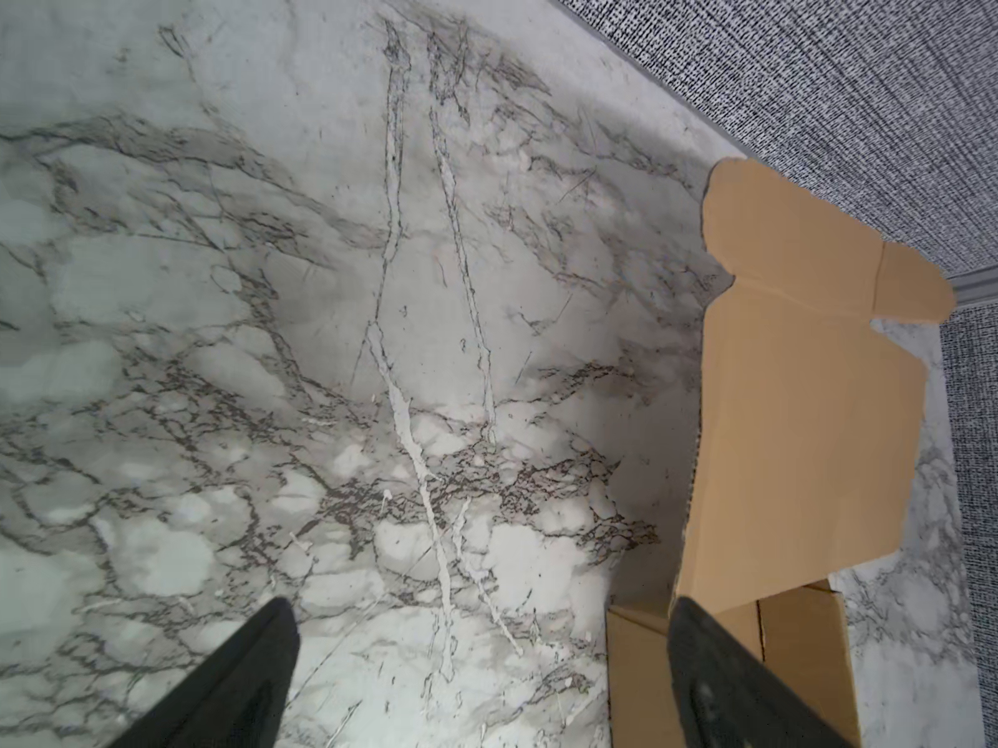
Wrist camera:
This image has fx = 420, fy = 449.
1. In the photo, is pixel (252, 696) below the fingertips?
yes
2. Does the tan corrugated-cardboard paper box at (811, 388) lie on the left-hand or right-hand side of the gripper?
right
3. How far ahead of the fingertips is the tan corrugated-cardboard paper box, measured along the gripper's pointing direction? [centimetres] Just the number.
12.1
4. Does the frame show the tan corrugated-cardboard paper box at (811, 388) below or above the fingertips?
above
